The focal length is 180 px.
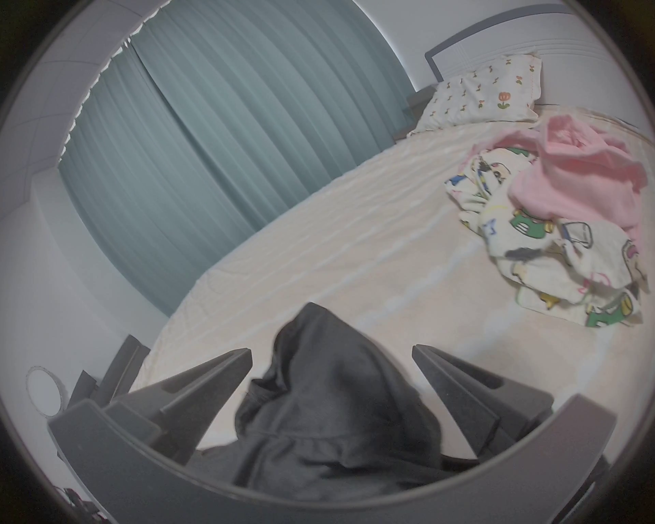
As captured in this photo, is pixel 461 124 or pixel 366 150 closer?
pixel 461 124

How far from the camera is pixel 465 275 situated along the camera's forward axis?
140mm

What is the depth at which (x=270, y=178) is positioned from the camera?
45.35 inches

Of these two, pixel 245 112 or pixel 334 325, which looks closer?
pixel 334 325

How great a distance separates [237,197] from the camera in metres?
1.178

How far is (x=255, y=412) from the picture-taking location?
0.417 feet

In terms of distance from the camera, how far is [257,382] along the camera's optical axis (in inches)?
5.84

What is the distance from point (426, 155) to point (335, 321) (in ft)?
1.821

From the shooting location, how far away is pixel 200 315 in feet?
1.548

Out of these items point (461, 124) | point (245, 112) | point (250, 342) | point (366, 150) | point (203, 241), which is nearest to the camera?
point (250, 342)

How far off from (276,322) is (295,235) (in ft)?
1.038

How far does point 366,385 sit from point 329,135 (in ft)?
4.468

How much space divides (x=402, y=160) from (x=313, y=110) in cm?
87.2

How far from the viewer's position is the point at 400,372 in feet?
0.378

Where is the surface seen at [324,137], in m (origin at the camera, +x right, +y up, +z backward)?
(-0.020, 0.863, -1.069)

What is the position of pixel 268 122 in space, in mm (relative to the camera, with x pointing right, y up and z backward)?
(-391, 934, -958)

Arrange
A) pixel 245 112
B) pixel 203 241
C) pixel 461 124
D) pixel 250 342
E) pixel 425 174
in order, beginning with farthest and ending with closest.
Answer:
pixel 203 241 > pixel 245 112 > pixel 461 124 > pixel 425 174 > pixel 250 342

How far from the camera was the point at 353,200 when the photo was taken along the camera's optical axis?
47.3 cm

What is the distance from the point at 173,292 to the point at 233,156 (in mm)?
1574

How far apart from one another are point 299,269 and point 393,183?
1.039 ft

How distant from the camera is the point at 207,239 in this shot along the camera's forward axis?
1303 millimetres

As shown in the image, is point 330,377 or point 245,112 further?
point 245,112

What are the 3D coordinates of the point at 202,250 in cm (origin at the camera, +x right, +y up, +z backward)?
(-109.1, 10.2, -135.1)
